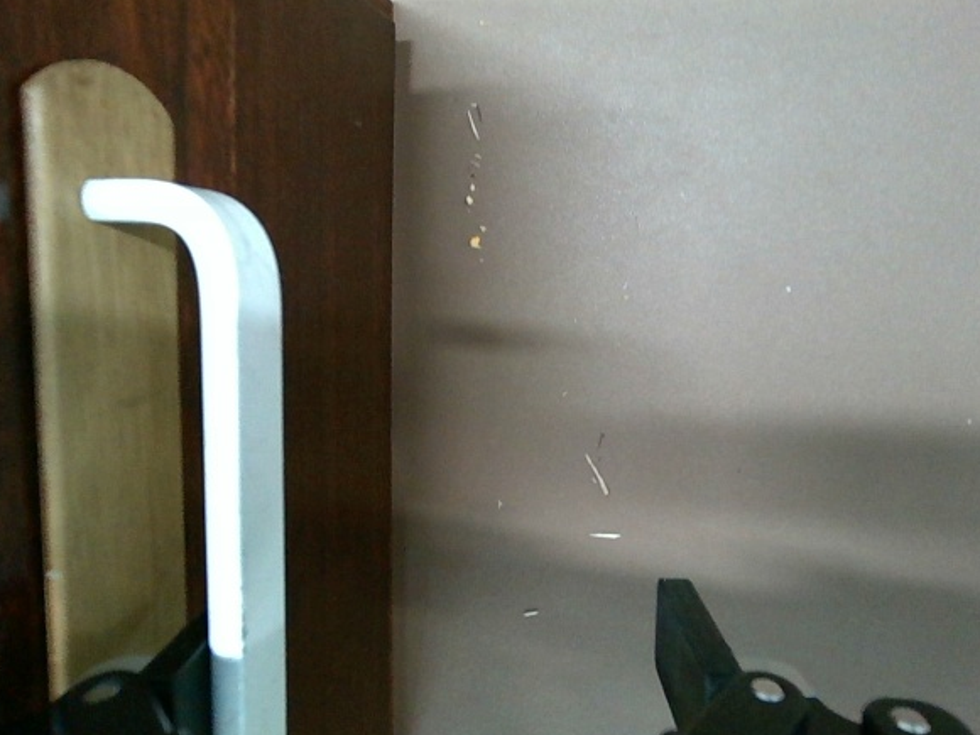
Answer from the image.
1. What translation, sideways and vertical only, points the jaws at the white U-shaped bar handle?
Left 37 millimetres, up 84 millimetres.
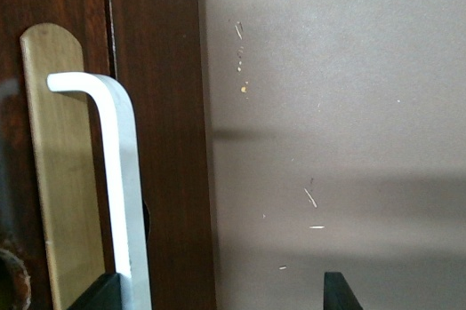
2. What translation, sideways and vertical only, points the jaws at the white U-shaped bar handle?
Left 43 millimetres, up 85 millimetres.
